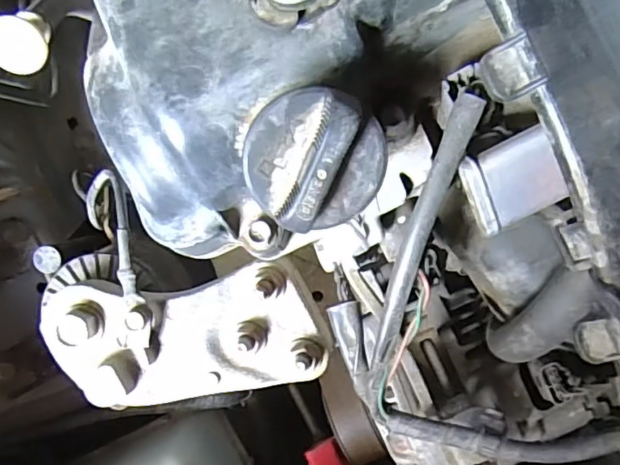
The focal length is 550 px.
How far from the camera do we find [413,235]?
0.687ft

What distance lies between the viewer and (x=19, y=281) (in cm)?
37.5

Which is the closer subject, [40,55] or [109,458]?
[40,55]

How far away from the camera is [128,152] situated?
0.692 feet

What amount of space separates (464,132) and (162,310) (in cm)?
17.3

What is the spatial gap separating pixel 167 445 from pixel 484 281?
0.23 meters

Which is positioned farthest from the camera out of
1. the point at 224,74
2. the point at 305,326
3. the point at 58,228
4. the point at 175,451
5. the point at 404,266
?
the point at 58,228

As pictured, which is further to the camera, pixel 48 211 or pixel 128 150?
pixel 48 211

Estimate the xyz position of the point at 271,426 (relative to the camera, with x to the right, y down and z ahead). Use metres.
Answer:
(-0.030, 0.150, 0.421)

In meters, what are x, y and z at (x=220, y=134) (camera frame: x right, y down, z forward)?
(-0.033, -0.035, 0.200)

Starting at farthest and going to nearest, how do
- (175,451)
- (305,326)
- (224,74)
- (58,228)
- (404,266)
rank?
(58,228) > (175,451) > (305,326) > (404,266) > (224,74)

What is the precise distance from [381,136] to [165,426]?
306 millimetres

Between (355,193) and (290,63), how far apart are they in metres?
0.05

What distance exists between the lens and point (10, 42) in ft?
0.64

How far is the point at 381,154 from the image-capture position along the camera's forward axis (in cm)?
18.3

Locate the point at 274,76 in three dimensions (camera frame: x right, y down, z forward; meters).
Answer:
(-0.013, -0.055, 0.193)

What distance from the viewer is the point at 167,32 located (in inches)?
7.79

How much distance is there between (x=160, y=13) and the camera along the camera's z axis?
0.657 feet

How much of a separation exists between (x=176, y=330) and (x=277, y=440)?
187 mm

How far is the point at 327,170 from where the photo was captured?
16.8 cm

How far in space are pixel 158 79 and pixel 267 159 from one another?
5.2cm

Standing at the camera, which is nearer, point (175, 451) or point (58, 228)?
point (175, 451)

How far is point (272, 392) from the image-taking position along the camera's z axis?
42.2 centimetres
